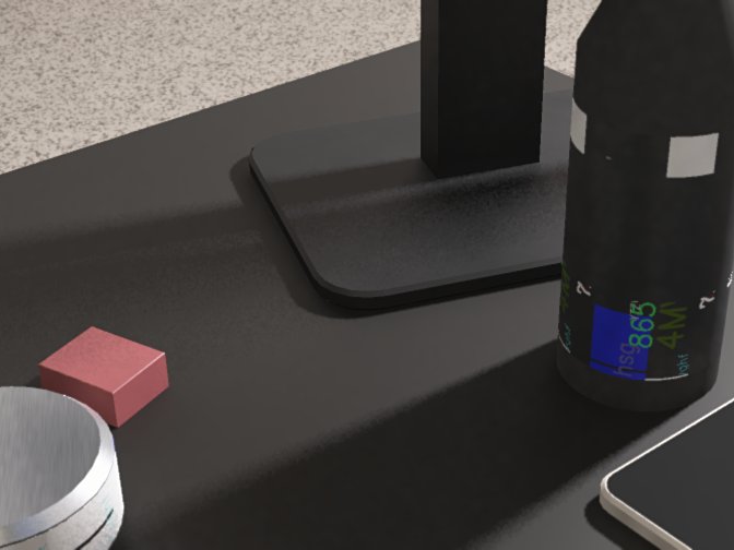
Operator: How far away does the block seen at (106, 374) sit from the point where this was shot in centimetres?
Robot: 52.8 cm
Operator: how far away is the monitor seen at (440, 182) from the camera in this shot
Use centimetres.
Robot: 67.3 cm
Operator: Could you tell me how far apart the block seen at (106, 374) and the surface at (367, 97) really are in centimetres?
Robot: 31.0 cm
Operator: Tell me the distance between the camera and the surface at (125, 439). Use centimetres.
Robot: 52.1 cm
